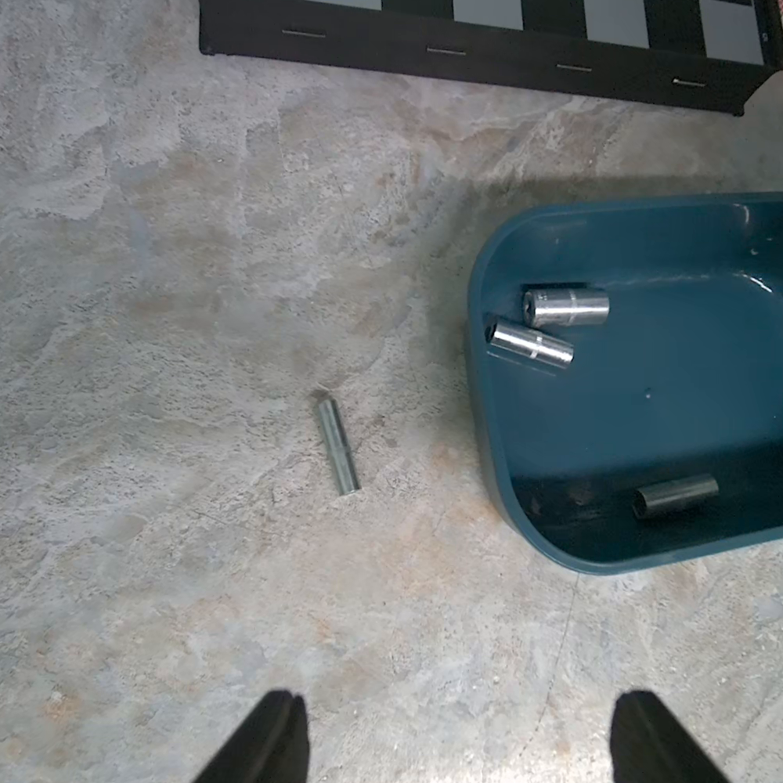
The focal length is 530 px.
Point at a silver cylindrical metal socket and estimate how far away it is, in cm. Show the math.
Pixel: (560, 304)
Edge pixels: (524, 308), (609, 306)
Size in the image = sqrt((609 - 524)**2 + (308 - 306)**2) = 85 px
Physical size ~ 5.1 cm
Distance from the camera = focal length * physical size / size in the image = 530 * 5.1 / 85 = 31.8 cm
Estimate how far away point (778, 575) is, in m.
0.32
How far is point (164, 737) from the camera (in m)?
0.24
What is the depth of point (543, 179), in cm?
33.1
